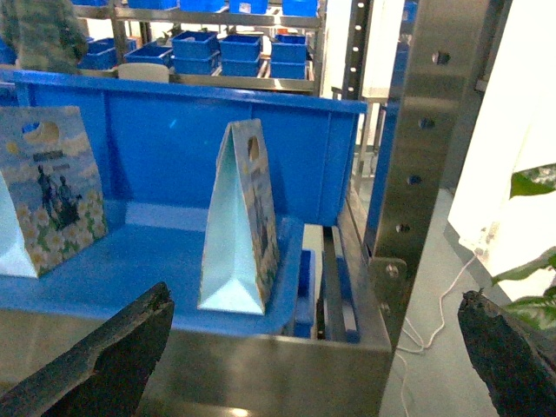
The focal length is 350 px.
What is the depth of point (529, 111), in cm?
136.0
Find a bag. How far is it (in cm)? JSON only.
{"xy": [53, 217], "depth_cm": 34.6}
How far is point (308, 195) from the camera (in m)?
0.462
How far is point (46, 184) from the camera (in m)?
0.339
